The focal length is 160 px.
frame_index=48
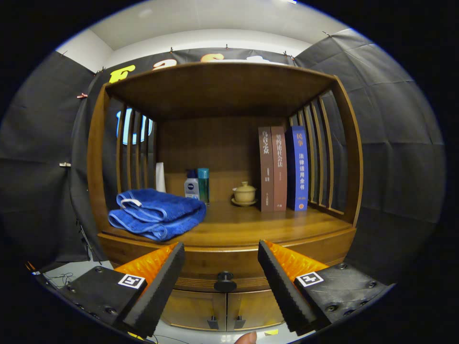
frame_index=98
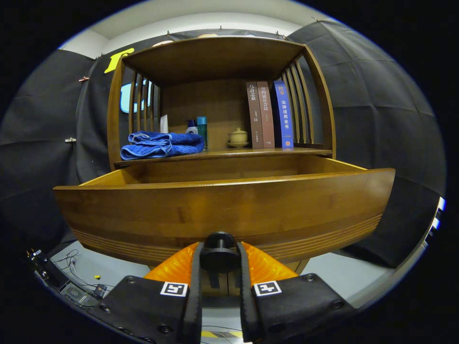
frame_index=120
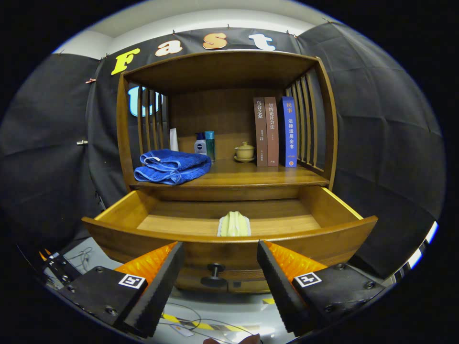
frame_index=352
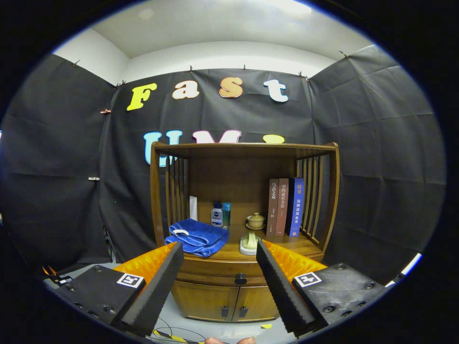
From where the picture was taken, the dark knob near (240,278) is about 35.7 cm away.
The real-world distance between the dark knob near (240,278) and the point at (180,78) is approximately 159.3 cm.
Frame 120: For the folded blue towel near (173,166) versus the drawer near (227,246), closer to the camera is the drawer.
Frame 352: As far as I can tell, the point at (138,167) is 105.6 cm from the camera.
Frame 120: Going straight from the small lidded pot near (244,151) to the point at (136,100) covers 93.8 cm.
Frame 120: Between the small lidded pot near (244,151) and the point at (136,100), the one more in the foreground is the small lidded pot near (244,151).
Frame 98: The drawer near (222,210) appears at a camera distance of 13.5 cm.
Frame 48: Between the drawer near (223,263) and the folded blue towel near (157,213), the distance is 16.1 cm.
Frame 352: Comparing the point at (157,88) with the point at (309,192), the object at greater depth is the point at (157,88).
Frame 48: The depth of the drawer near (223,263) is 21.6 cm.
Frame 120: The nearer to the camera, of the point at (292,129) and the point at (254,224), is the point at (254,224).
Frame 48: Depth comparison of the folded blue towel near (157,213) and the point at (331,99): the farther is the point at (331,99).
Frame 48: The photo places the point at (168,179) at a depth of 57.6 cm.
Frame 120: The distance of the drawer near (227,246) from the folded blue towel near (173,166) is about 29.0 cm.
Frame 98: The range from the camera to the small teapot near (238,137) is 55.0 cm.
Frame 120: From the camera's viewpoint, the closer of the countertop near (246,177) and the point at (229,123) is the countertop near (246,177).
